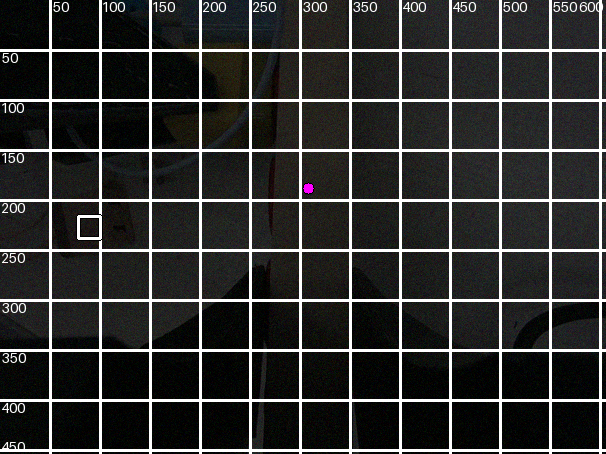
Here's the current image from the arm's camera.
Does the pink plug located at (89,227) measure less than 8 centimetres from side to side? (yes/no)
yes
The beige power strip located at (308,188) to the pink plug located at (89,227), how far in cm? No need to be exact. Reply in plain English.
Close to 18 centimetres.
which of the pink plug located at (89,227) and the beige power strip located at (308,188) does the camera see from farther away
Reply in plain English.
The pink plug is further.
